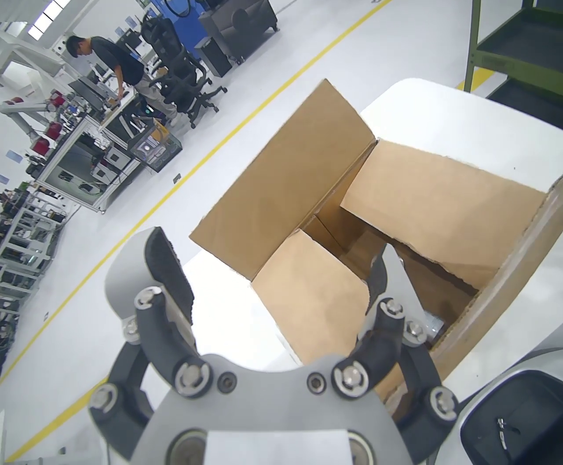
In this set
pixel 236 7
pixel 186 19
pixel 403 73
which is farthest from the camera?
pixel 186 19

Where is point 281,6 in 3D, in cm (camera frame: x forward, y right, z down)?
(314.6, 11.2, -366.5)

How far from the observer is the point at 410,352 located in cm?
7.4

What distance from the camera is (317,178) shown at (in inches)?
11.44

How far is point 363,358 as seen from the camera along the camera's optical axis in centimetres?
6.4

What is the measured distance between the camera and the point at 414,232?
267 millimetres

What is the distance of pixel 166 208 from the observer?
2.109 meters

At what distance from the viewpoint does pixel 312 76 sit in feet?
6.071

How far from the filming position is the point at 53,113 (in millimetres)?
2584

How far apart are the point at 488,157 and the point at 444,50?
159.4 cm

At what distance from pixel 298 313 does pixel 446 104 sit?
58.6 cm

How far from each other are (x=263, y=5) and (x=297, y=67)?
1.371 m

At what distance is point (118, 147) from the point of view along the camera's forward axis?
257.1cm

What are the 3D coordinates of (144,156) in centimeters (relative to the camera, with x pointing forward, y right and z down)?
(238.6, -152.2, -90.0)

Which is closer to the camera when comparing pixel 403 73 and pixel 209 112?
pixel 403 73

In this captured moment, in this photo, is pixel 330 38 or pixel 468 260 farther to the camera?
pixel 330 38

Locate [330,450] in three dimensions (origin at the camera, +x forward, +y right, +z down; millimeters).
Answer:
(45, 13, 51)

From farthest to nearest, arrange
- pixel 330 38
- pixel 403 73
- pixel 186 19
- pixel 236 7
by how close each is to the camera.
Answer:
pixel 186 19
pixel 236 7
pixel 330 38
pixel 403 73

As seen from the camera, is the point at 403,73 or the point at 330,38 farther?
the point at 330,38

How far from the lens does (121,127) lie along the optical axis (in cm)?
238.6

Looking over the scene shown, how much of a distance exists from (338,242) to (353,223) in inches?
1.61

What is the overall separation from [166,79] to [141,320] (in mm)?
2948

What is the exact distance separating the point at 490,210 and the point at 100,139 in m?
3.903
